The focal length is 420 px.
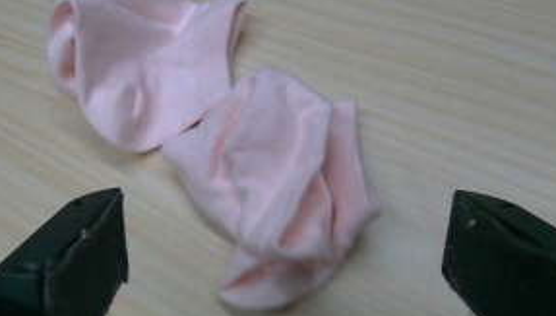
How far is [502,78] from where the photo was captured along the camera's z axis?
20.0 cm

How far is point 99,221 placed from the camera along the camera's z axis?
0.078 meters

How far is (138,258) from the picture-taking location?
0.168m

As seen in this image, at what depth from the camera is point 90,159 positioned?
0.192 m

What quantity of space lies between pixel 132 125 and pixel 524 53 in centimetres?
18.4

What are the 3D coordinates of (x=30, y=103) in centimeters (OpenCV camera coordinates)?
(-12.8, -2.8, 21.1)

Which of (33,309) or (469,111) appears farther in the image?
(469,111)

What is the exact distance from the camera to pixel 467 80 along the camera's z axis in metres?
0.200

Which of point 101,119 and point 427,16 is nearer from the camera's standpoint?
point 101,119

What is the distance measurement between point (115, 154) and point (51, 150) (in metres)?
0.033

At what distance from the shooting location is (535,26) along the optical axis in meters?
0.213

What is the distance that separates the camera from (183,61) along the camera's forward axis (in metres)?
0.213

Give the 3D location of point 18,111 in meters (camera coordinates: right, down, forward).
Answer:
(-0.134, -0.024, 0.209)

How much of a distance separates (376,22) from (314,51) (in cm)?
3.6

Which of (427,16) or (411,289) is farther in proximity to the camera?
(427,16)

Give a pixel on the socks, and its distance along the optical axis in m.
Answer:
(225, 136), 0.179 m

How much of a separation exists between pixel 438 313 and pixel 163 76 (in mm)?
161

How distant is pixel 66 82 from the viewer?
18.2cm
